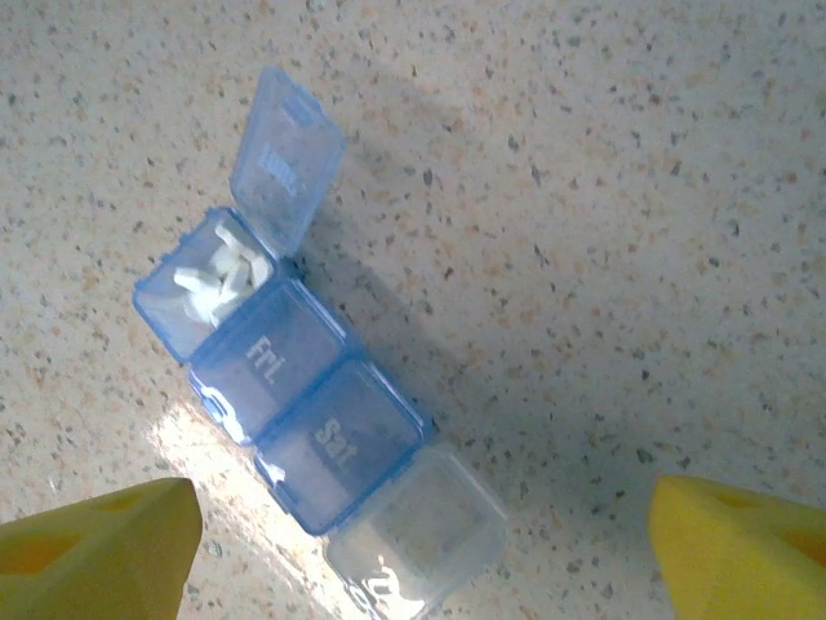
How far must the fingertips go to be at the translucent blue plastic pill box located at 282,373, in millimeters? 58
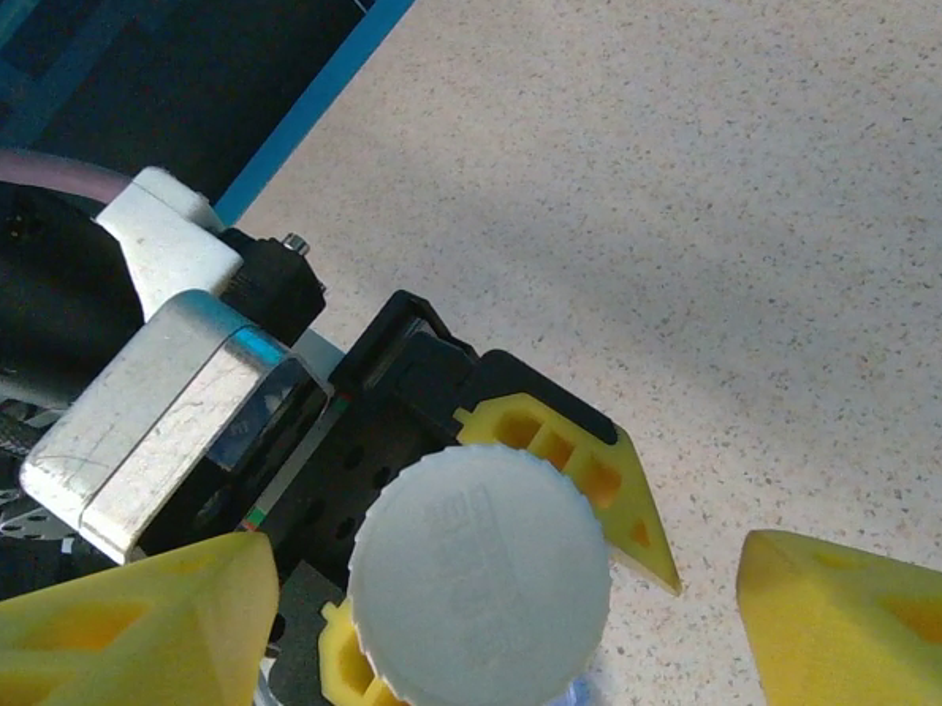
How far must the fingertips go to be at the white cap, in millimeters? 4
